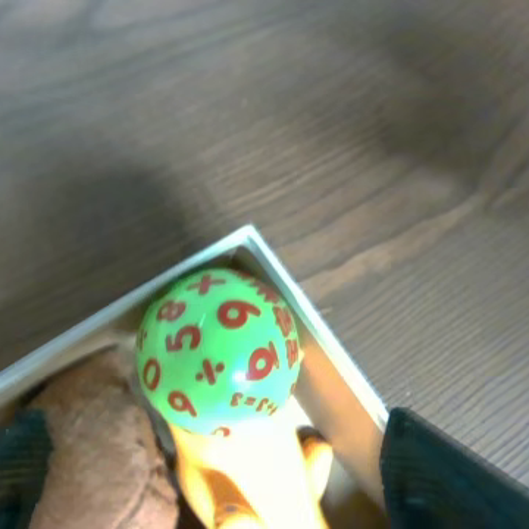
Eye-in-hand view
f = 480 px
left/right distance from the fingertips to the green ball at pixel x=221, y=354
Answer: 0.6 cm to the right
Would the gripper still be short of the green ball at pixel x=221, y=354 after advancing 3 cm in the direction it points?
1. Yes 2. No
Answer: 1. Yes
